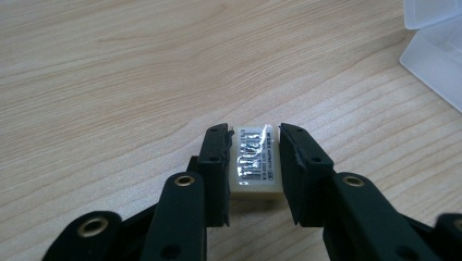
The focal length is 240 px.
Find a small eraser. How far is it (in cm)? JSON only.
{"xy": [255, 176], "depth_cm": 9.0}
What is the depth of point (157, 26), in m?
0.174
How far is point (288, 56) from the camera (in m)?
0.154
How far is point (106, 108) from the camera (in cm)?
13.5
